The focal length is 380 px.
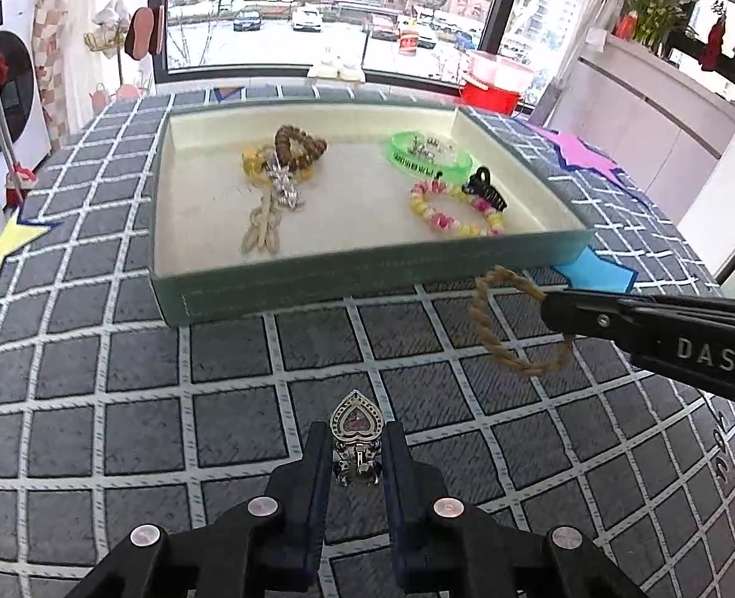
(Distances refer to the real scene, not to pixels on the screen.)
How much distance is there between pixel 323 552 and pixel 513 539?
0.081 meters

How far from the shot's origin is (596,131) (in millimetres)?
1637

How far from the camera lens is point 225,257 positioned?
0.204 metres

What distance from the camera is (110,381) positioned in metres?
0.145

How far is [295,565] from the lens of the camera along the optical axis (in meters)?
0.061

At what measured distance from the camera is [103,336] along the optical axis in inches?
6.26

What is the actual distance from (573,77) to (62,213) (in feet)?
7.836

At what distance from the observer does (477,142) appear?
35.4 centimetres

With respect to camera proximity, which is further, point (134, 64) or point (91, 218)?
point (134, 64)

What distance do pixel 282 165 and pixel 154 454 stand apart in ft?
0.702

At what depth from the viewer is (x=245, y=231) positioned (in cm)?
22.1

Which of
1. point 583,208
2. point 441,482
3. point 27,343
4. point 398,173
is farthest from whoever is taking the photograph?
point 583,208

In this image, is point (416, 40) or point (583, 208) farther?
point (416, 40)

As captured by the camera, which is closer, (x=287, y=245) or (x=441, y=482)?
(x=441, y=482)

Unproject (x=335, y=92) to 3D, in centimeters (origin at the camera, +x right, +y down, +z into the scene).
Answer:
(-3.7, -25.1, 41.8)

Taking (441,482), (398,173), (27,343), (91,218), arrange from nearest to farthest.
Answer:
(441,482) < (27,343) < (91,218) < (398,173)

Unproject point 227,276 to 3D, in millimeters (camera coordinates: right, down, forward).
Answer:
(-60, -10, 159)

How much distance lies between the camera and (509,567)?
55 mm

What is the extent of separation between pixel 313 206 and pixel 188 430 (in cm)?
16.2

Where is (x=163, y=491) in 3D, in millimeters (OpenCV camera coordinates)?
(-79, 73, 120)

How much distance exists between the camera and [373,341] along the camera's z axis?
0.187 meters

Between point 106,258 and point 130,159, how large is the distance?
131mm

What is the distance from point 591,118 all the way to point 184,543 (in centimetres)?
226.9
